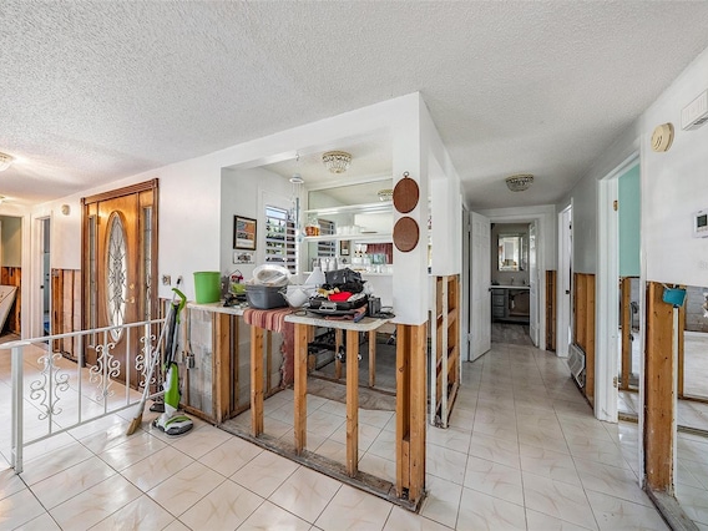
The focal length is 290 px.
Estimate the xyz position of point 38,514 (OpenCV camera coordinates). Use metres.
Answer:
(-1.75, 1.37, 1.52)

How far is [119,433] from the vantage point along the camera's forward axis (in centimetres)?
229

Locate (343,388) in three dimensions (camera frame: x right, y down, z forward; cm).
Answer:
(-13, 139, 324)

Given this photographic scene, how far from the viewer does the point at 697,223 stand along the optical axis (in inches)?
56.2

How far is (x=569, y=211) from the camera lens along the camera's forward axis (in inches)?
164

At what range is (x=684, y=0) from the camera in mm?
1136

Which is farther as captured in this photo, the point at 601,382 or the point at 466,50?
the point at 601,382

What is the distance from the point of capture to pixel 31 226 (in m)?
4.77

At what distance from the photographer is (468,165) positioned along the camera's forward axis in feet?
9.86

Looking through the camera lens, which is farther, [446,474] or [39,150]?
[39,150]

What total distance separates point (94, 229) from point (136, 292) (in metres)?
1.41

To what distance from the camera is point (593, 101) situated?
1.83m

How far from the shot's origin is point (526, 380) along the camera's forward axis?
3.47m

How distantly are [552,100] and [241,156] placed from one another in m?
2.28

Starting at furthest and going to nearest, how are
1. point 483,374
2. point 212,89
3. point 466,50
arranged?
point 483,374
point 212,89
point 466,50

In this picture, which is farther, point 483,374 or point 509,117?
point 483,374

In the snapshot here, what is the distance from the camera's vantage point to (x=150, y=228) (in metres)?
3.07

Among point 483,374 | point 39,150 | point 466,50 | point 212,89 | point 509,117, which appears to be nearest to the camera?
point 466,50

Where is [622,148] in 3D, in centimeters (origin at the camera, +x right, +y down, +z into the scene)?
(204, -89, 226)

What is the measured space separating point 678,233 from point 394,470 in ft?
7.08

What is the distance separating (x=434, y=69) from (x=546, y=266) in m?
4.37

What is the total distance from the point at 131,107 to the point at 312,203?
228 cm

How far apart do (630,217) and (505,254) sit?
377 cm
